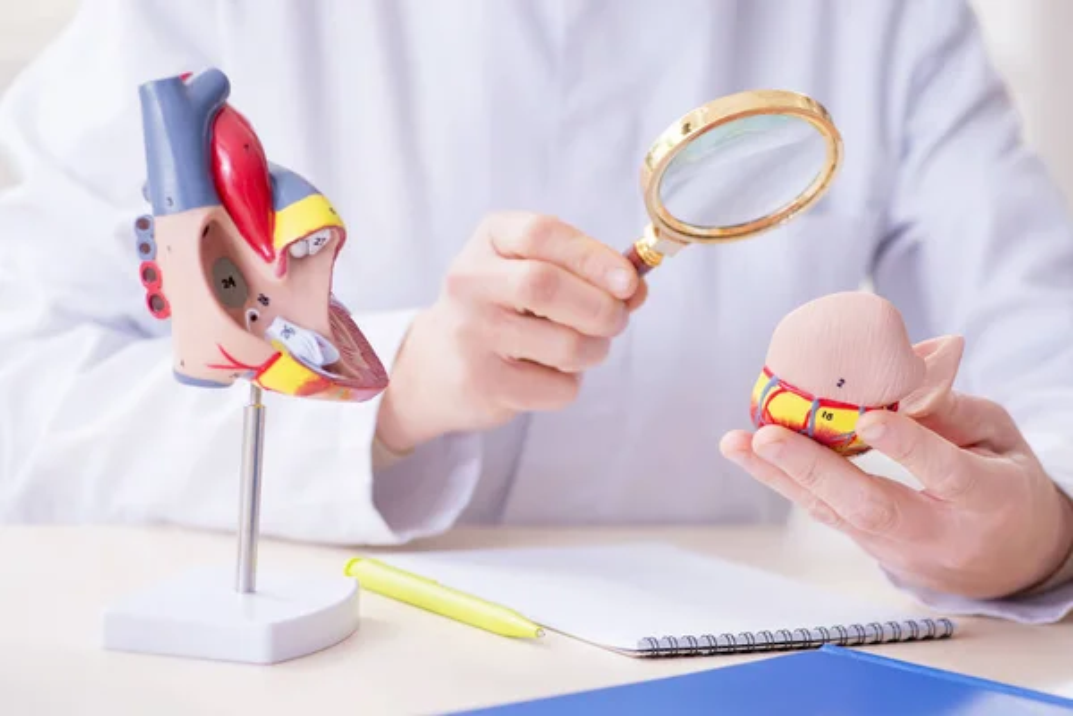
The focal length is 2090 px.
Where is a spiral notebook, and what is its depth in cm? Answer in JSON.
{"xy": [667, 602], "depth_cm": 98.7}
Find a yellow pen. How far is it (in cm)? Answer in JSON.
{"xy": [440, 598], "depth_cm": 96.0}
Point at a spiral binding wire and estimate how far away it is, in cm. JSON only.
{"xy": [794, 638], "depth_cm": 91.9}
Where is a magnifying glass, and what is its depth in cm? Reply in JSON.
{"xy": [734, 170], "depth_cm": 97.2}
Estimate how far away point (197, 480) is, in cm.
116.7
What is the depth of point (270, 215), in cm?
88.8
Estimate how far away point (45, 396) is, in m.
1.23
